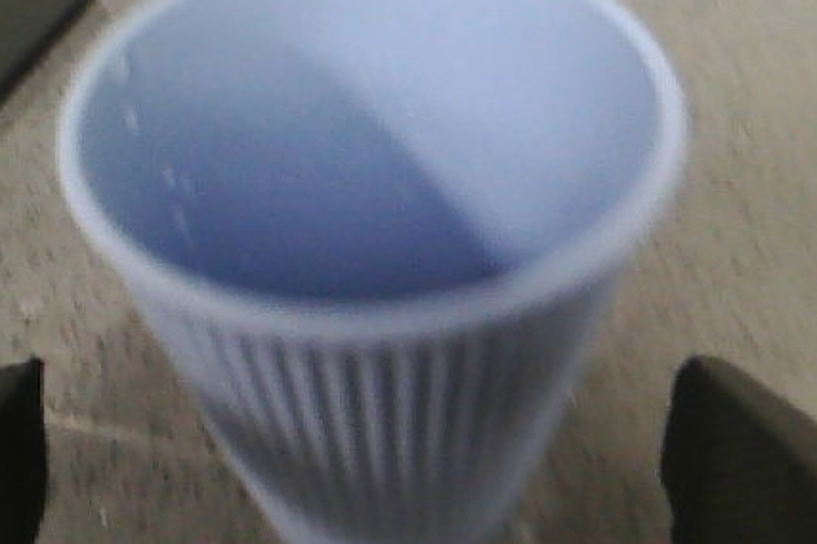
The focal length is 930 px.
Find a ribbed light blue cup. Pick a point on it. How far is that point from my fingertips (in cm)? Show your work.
Where the fingertips would meet: pixel (373, 428), depth ~ 11.7 cm
Ribbed light blue cup: pixel (371, 165), depth ~ 17.3 cm
Ahead = object depth - fingertip depth = 17.3 - 11.7 = 5.6 cm
Right of the fingertips ~ 0.0 cm
Down from the fingertips ~ -3.4 cm
Total distance = sqrt(ahead**2 + right**2 + down**2) = sqrt(5.6**2 + 0.0**2 + (-3.4)**2) = 6.6 cm
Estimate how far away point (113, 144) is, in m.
0.130
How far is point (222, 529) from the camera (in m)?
0.193
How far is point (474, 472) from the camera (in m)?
0.139
